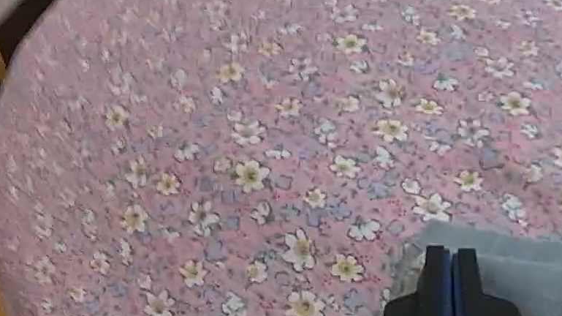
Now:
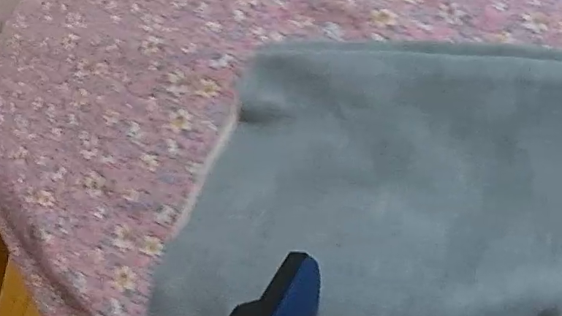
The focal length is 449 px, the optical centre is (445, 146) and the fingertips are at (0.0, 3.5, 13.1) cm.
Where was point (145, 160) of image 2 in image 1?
out of view
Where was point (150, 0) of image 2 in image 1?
[239, 88]
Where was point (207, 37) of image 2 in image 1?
[340, 186]
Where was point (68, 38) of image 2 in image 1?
[113, 111]
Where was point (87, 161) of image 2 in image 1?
out of view
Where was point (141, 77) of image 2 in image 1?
[238, 224]
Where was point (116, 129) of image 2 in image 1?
[202, 297]
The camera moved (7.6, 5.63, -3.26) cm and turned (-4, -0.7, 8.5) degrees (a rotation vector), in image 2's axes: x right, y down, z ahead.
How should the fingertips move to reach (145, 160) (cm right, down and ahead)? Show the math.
In image 1: out of view, so can't triangulate
Depth by eye ≈ 15.3 cm
Right of the camera ≈ -12.3 cm
Down from the camera ≈ 0.6 cm
From the fingertips = (right, down, depth) - fingertips = (-12.3, 0.6, 15.3) - (0.0, 3.5, 13.1) = (-12.3, -2.9, 2.2) cm
Would the fingertips close on that exact spot? no
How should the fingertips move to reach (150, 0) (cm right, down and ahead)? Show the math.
In image 1: (239, 88)
Lens distortion: too large to triangulate
Depth by eye ≈ 19.1 cm
Right of the camera ≈ -15.7 cm
Down from the camera ≈ -7.8 cm
From the fingertips = (right, down, depth) - fingertips = (-15.7, -7.8, 19.1) - (0.0, 3.5, 13.1) = (-15.7, -11.3, 6.0) cm
Would the fingertips close on that exact spot? no
